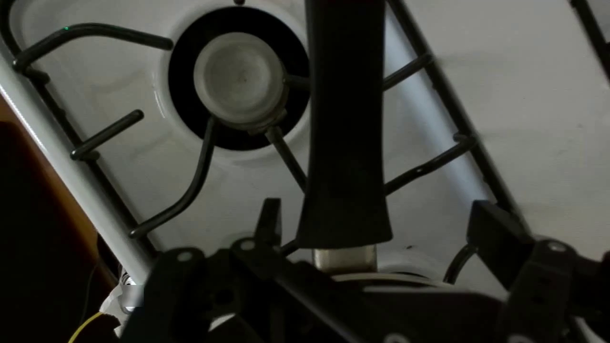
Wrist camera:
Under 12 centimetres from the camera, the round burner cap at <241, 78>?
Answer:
no
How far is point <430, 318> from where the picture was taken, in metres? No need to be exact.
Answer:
roughly 0.09 metres
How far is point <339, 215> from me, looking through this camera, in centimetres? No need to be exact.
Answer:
roughly 16 centimetres
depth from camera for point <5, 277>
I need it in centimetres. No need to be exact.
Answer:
roughly 114 centimetres
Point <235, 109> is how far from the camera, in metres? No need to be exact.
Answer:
roughly 0.24 metres
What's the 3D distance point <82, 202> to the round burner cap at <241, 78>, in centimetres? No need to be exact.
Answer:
roughly 14 centimetres
